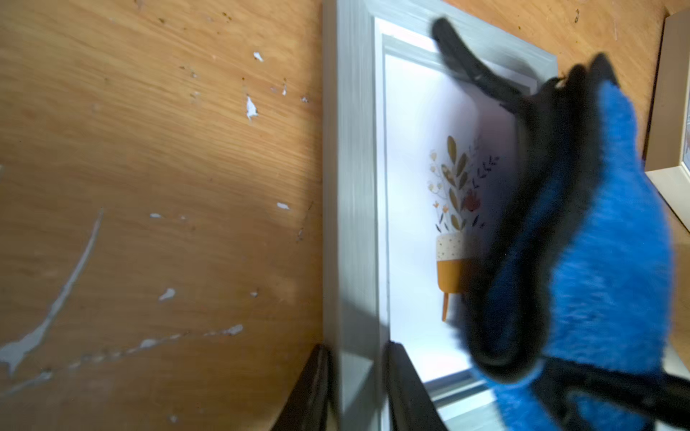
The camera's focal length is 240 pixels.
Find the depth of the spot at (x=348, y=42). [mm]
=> 101
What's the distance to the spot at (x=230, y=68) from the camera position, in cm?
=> 9.4
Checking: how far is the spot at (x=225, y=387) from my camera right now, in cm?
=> 8.7
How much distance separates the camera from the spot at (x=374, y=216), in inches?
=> 3.9
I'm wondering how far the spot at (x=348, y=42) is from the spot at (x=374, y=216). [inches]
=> 2.7
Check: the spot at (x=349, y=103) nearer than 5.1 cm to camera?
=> no
